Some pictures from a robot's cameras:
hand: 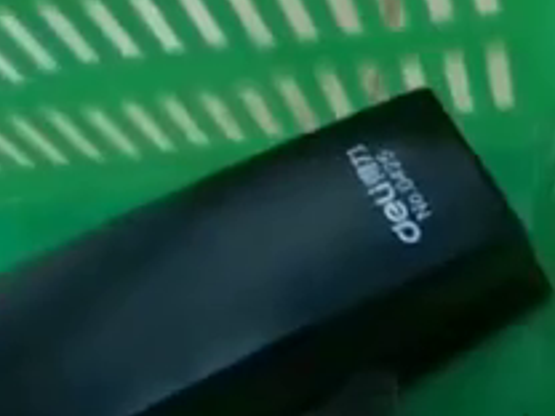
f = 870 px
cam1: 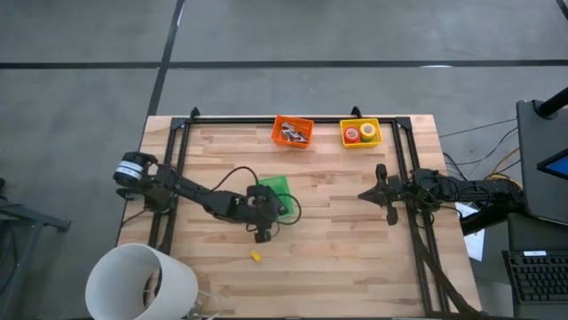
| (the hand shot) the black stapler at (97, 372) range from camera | 0.11 m |
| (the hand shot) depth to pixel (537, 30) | 0.12 m |
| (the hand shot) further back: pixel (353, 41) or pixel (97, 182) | pixel (97, 182) |
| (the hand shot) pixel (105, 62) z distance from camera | 0.14 m |
